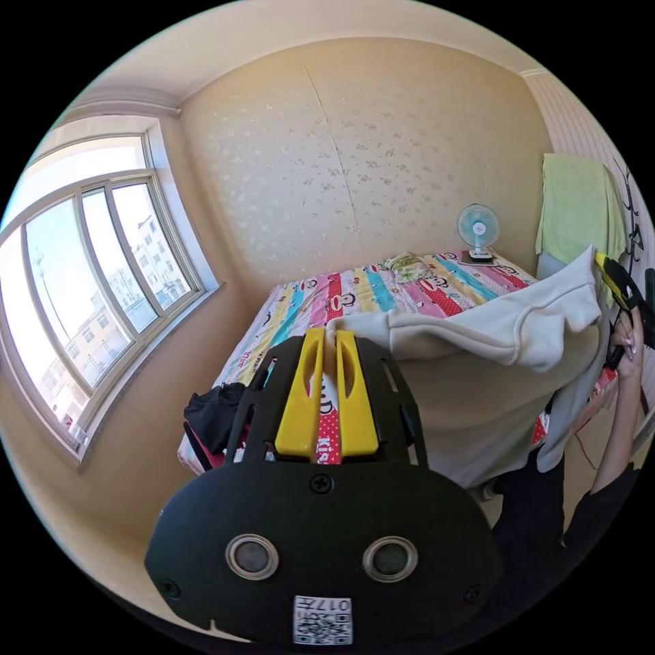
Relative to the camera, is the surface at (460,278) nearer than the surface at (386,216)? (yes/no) yes
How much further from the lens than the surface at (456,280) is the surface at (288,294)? About 1.7ft further away.
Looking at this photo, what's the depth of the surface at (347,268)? I'd estimate 5.6ft.
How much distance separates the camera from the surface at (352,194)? That's 4.3ft.
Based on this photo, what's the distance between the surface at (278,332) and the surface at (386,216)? It comes to 4.1ft.
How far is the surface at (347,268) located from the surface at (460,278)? About 3.2ft.
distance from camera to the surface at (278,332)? Roughly 3.8ft from the viewpoint.
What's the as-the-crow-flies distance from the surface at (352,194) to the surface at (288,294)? My estimate is 3.3ft.
